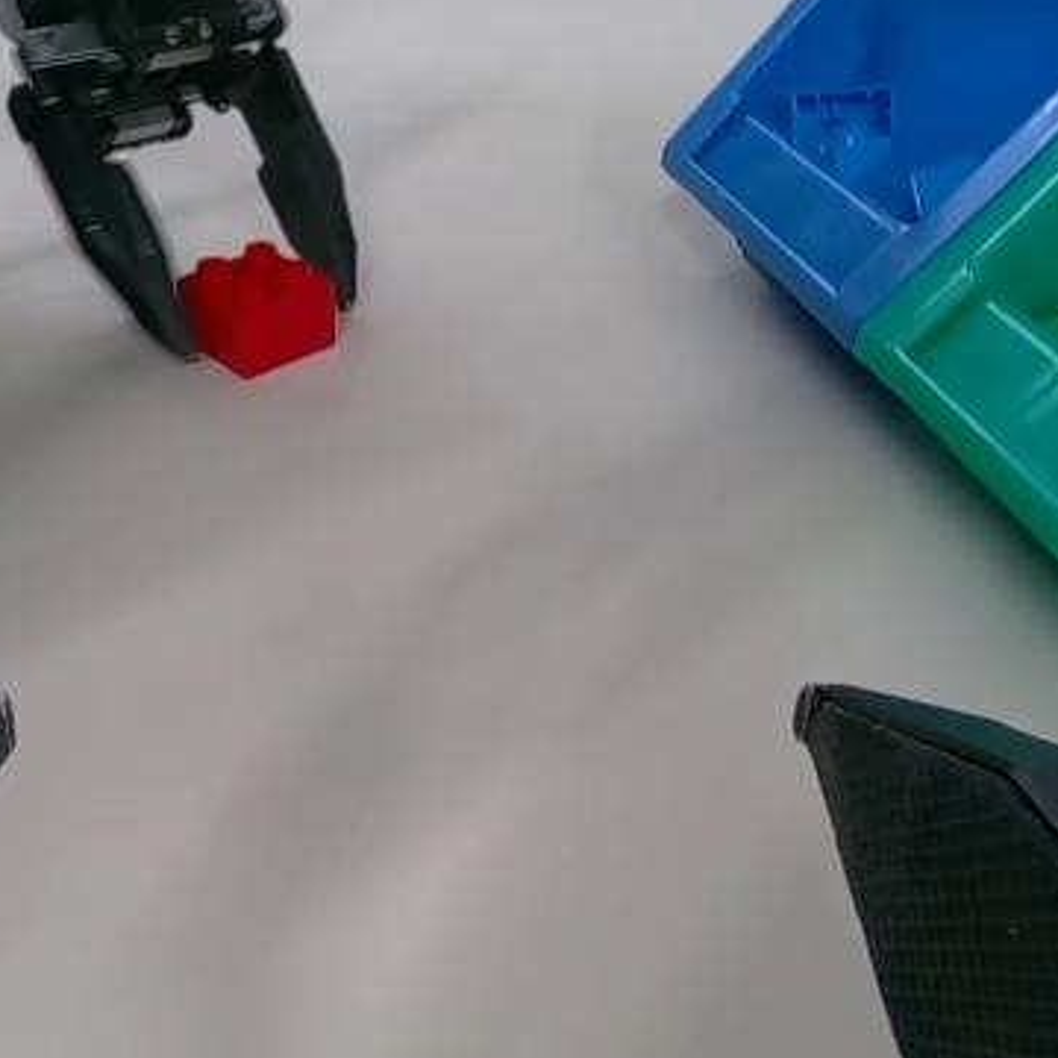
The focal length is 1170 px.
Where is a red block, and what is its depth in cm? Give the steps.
Location: (265, 312)
Endpoints: (194, 332), (328, 280)
Size in pixels = √((328 - 194)² + (332 - 280)²) = 144 px
Actual size ≈ 3.9 cm
Depth = focal length · actual size / size in pixels = 1170 · 3.9 / 144 = 31.7 cm
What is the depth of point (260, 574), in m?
0.252
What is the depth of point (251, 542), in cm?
26.0
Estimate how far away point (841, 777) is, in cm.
9.7
